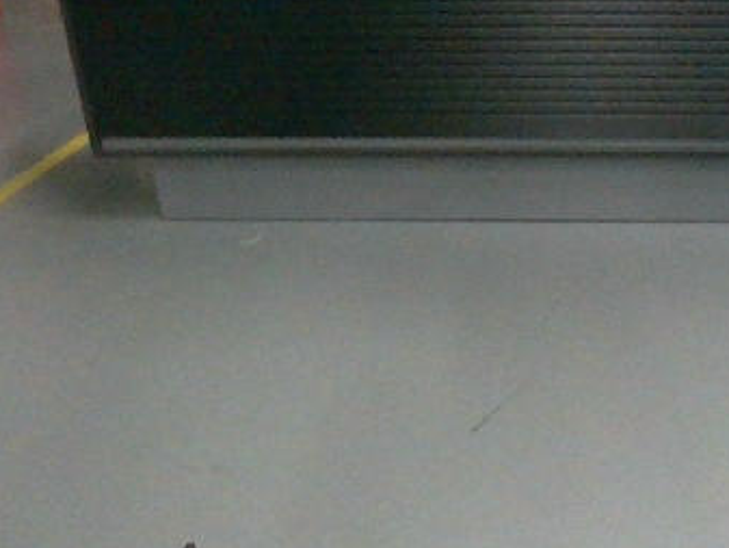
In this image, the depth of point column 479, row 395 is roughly 119 cm.
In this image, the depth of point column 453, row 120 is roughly 166 cm.
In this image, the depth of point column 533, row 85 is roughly 162 cm.
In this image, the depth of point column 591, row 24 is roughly 156 cm.
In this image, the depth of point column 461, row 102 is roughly 165 cm.
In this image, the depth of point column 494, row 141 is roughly 167 cm.
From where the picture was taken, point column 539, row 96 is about 162 cm away.
